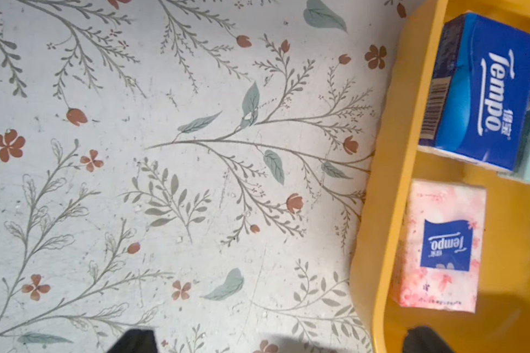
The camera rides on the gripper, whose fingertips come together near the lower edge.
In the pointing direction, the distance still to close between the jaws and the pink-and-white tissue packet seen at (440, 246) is 11.0 centimeters.
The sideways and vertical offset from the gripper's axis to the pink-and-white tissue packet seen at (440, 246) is 10.2 centimeters to the right and 6.9 centimeters down.
